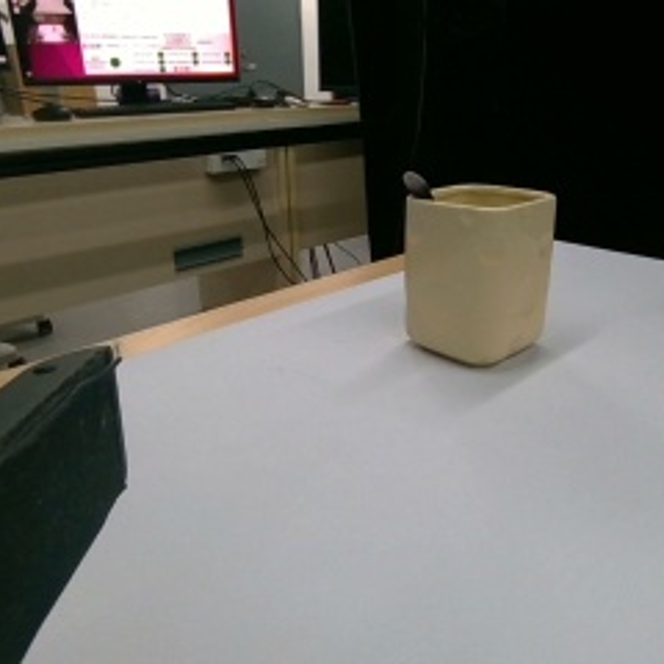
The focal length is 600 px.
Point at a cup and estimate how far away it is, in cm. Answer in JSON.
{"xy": [480, 228], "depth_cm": 36.8}
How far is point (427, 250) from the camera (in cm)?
39.9
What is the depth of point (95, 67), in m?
1.653
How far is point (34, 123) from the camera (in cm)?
126.2
